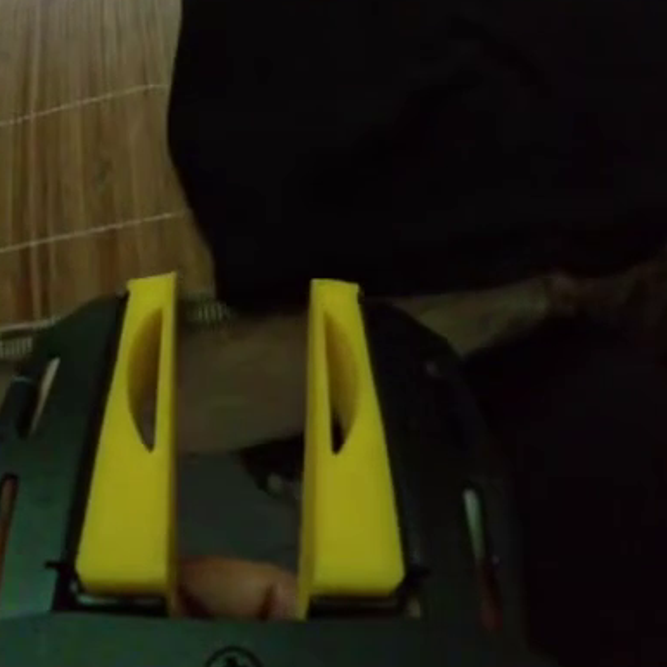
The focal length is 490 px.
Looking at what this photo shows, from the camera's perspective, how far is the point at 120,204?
21.3 cm

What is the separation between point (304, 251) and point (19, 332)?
0.14 m

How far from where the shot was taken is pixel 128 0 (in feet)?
0.77

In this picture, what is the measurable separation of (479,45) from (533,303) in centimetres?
15.0

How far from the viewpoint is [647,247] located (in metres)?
0.26

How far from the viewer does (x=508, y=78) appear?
251 millimetres

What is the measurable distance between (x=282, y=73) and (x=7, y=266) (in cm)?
17.2

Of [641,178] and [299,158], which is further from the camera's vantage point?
[641,178]

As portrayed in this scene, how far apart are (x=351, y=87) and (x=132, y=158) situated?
0.12 metres

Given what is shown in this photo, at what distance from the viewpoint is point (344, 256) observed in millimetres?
215

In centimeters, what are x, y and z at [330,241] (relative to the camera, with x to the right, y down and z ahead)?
(-0.1, -4.1, 21.4)

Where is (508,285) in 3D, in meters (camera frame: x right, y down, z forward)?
(0.090, -0.023, 0.242)

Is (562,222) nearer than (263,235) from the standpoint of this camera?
No

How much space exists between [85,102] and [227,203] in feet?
0.35

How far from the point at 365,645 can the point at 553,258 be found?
0.755 feet

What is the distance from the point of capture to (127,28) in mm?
230

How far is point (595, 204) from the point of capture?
0.815 ft

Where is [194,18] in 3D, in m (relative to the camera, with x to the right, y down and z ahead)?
(-0.071, -0.175, 0.226)

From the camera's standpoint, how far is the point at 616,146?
0.26 meters

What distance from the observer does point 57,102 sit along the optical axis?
217 mm
